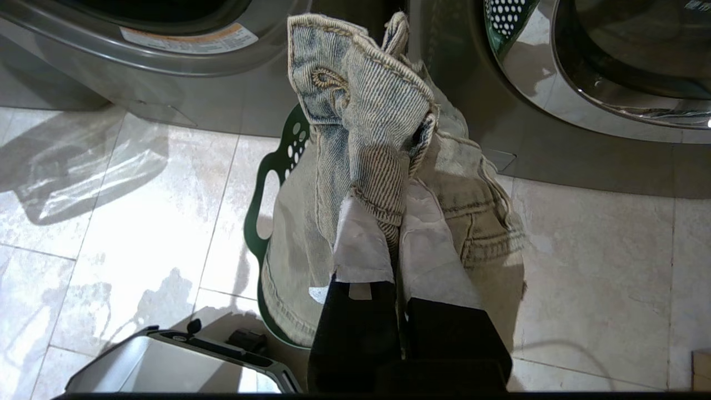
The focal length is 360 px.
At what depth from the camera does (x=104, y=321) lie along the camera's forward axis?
77.1cm

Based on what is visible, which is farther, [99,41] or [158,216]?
[158,216]

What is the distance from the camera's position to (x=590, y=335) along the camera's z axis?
785 mm

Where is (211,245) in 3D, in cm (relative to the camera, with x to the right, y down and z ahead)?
(-33.0, 10.3, 81.0)

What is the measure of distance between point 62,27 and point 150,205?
423 mm

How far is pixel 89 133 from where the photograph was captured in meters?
0.862

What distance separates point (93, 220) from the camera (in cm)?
81.8

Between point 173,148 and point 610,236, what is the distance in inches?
40.71

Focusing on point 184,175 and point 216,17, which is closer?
point 216,17

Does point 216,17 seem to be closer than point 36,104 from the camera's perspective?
Yes

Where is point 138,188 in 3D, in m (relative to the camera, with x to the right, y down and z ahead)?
(-0.514, -0.027, 0.836)

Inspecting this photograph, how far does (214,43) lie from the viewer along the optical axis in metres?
0.515

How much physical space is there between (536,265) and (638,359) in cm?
29.1

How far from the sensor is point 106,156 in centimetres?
85.2

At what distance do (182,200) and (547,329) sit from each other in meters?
0.876

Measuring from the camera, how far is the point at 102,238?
2.654 feet

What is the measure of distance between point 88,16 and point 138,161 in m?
0.414

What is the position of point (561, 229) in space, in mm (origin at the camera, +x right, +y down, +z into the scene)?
(460, 67, 809)

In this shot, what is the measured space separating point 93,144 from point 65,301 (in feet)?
1.196

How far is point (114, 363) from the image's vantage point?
537 millimetres

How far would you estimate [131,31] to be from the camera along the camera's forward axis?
0.518 metres
